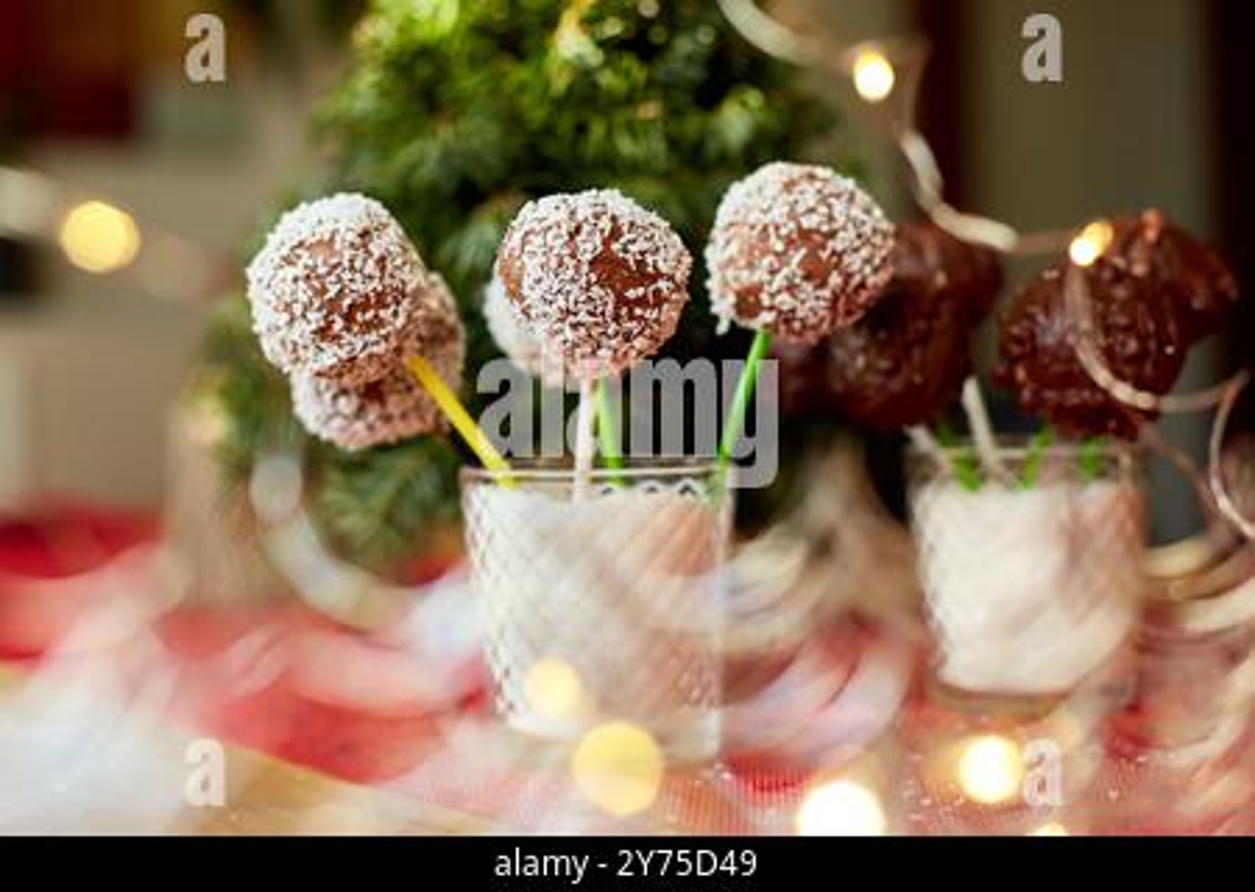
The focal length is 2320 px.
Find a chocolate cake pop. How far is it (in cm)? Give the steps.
Location: (916, 333)
Edge pixels: (863, 422), (966, 243)
Size in pixels = sqrt((966 - 863)**2 + (422 - 243)**2) = 207 px
Real size ~ 6.1 cm
Distance = focal length * real size / size in pixels = 2320 * 6.1 / 207 = 68.4 cm
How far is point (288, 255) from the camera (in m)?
0.60
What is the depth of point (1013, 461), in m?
0.72
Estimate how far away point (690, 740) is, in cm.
65.4
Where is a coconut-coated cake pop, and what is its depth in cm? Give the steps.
Location: (595, 280)
Edge pixels: (517, 218), (667, 338)
Size in pixels = sqrt((667 - 517)**2 + (338 - 218)**2) = 192 px
Real size ~ 4.9 cm
Distance = focal length * real size / size in pixels = 2320 * 4.9 / 192 = 59.2 cm
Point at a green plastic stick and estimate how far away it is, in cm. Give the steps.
Location: (743, 397)
Edge pixels: (720, 469), (765, 333)
Size in pixels = sqrt((765 - 720)**2 + (469 - 333)**2) = 143 px
Real size ~ 4.1 cm
Distance = focal length * real size / size in pixels = 2320 * 4.1 / 143 = 66.5 cm
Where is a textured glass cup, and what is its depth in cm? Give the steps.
Location: (603, 597)
Edge pixels: (542, 469), (681, 759)
Size in pixels = sqrt((681 - 542)**2 + (759 - 469)**2) = 322 px
Real size ~ 9.0 cm
Distance = focal length * real size / size in pixels = 2320 * 9.0 / 322 = 64.8 cm
